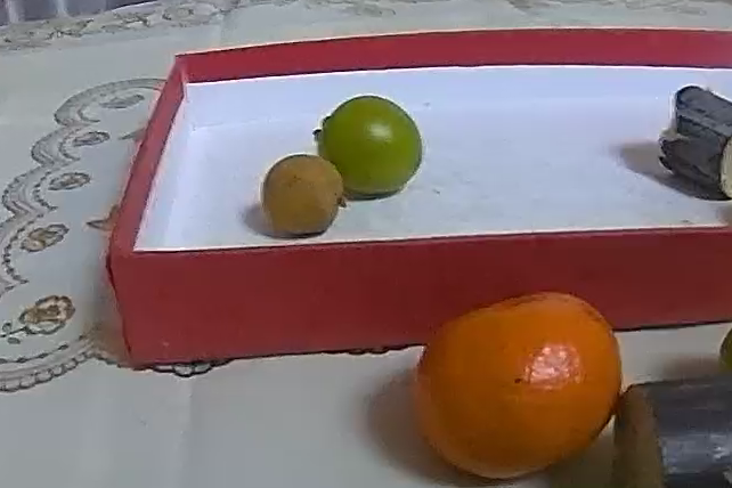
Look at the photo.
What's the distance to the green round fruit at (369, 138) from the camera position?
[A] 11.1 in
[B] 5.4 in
[A] 11.1 in
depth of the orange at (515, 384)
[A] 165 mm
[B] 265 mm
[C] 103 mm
[A] 165 mm
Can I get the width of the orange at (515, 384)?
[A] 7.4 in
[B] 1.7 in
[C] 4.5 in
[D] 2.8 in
[B] 1.7 in
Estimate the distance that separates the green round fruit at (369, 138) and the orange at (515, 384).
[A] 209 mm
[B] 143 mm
[B] 143 mm
